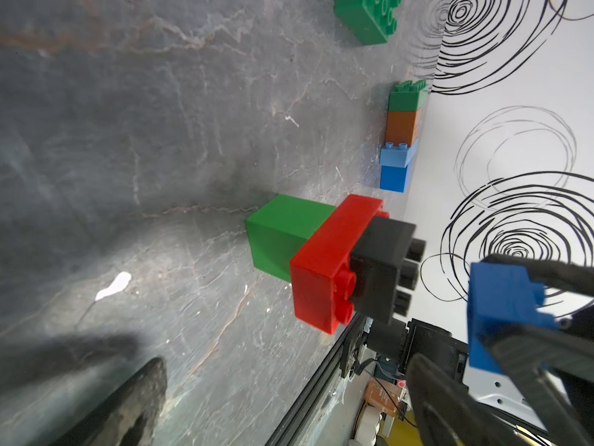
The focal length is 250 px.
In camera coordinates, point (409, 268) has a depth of 10 centimeters.
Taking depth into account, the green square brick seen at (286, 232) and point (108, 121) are 8 centimeters apart.
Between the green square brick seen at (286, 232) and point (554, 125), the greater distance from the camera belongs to point (554, 125).
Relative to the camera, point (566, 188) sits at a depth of 53 centimeters.
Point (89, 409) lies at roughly 8 centimeters from the camera.
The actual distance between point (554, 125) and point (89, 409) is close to 76 centimeters.
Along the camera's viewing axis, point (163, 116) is 8 centimeters out.
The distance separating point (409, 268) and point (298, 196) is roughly 9 centimeters.
